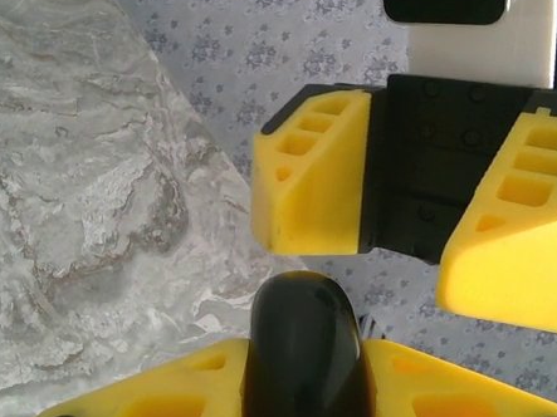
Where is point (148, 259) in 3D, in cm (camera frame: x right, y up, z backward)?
(-12.4, -4.9, -48.5)

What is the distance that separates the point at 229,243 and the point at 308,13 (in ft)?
1.083

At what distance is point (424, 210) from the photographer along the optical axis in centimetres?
18.2

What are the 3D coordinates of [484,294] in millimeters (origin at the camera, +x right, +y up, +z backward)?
(44, -18, -104)

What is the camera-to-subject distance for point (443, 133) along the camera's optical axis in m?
0.171

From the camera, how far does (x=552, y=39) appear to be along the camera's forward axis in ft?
0.503

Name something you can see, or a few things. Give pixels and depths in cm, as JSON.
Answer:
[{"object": "glossy black round disc", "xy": [308, 383], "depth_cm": 7.7}]

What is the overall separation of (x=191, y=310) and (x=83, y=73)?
28.1 centimetres

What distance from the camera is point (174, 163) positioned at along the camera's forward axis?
586 mm

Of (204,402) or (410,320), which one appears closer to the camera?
(204,402)

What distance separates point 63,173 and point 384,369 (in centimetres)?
43.3

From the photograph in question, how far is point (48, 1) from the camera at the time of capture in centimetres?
54.6

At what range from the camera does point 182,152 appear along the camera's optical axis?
24.09 inches

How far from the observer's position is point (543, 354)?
736 millimetres

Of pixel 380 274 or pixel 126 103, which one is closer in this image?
pixel 126 103

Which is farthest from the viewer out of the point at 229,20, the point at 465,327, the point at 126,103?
the point at 465,327

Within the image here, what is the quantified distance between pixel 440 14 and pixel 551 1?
0.111 ft

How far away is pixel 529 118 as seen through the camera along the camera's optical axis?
0.435ft
